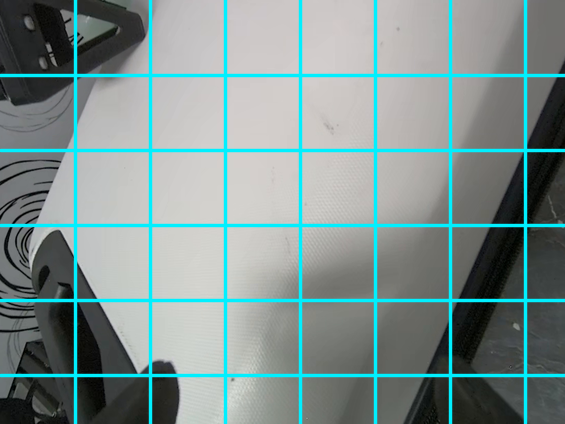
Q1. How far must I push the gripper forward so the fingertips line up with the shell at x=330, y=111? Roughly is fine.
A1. roughly 6 centimetres

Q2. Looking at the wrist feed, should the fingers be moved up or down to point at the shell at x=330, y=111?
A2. up

